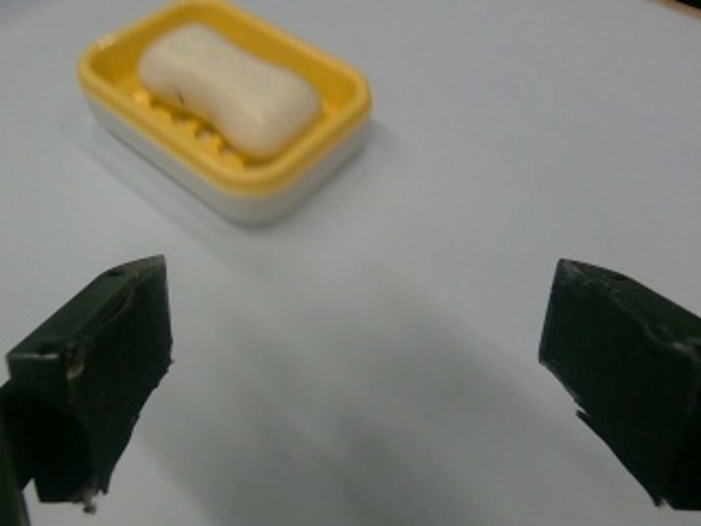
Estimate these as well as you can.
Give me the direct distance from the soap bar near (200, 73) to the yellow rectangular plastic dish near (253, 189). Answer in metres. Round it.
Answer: I'd say 0.07 metres.
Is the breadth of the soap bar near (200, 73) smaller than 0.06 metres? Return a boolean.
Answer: True
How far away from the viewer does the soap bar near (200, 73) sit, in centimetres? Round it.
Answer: Approximately 22 centimetres.
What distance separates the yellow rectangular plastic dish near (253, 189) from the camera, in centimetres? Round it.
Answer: Somewhere near 19 centimetres.
